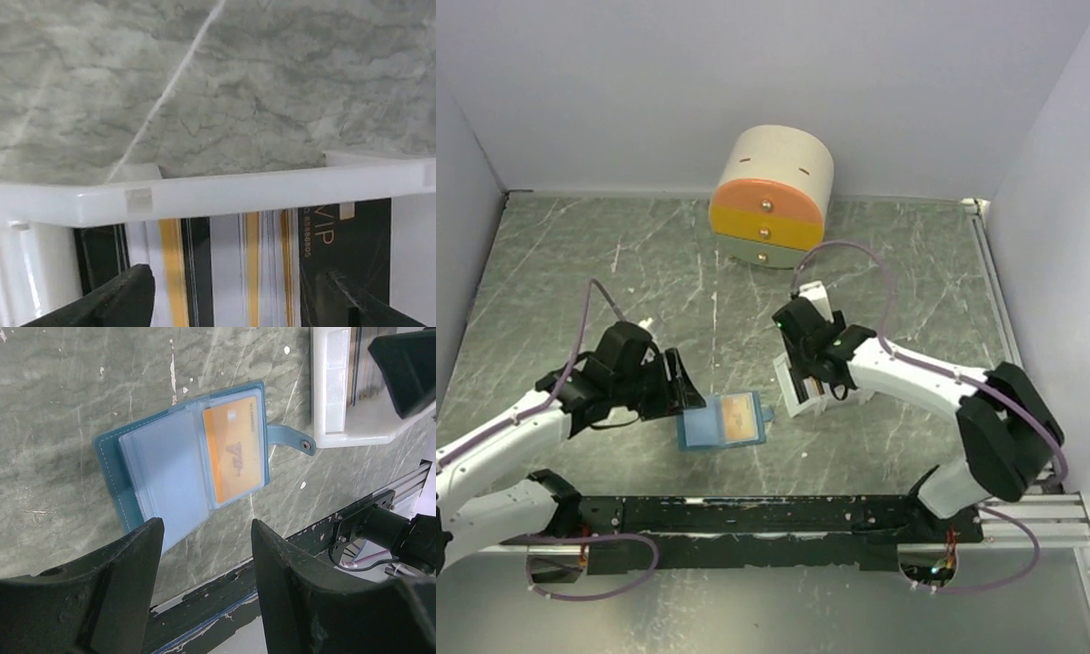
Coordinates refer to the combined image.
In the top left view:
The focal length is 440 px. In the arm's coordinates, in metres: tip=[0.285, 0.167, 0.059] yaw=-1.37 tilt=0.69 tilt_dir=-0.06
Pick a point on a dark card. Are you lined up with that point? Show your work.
Dark card: pixel (326, 236)
Going straight down, the gripper lands at: (224, 242)
Gap right in the image ≈ 0.046 m
Gap up in the image ≈ 0.000 m
Image right, in the arm's axes = (cos(yaw), sin(yaw)) = (cos(-1.37), sin(-1.37)) = (0.199, -0.980)
Image up, in the arm's axes = (-sin(yaw), cos(yaw)) = (0.980, 0.199)
Move = gap right · image right + gap up · image up = 0.046 · (0.199, -0.980) + 0.000 · (0.980, 0.199) = (0.009, -0.045) m
New position = tip + move = (0.285, 0.167) + (0.009, -0.045) = (0.294, 0.122) m
Distance to move = √(0.009² + (-0.045)²) = 0.046 m
Lined up (within 0.02 m)? 0.046 ≥ 0.02, so no
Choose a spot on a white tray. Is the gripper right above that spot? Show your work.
White tray: pixel (254, 192)
Going straight down, the gripper lands at: (224, 242)
Gap right in the image ≈ 0.000 m
Gap up in the image ≈ 0.030 m
Image right, in the arm's axes = (cos(yaw), sin(yaw)) = (cos(-1.37), sin(-1.37)) = (0.199, -0.980)
Image up, in the arm's axes = (-sin(yaw), cos(yaw)) = (0.980, 0.199)
Move = gap right · image right + gap up · image up = 0.000 · (0.199, -0.980) + 0.030 · (0.980, 0.199) = (0.029, 0.006) m
New position = tip + move = (0.285, 0.167) + (0.029, 0.006) = (0.314, 0.173) m
Distance to move = √(0.029² + 0.006²) = 0.030 m
Lined up (within 0.02 m)? 0.030 ≥ 0.02, so no
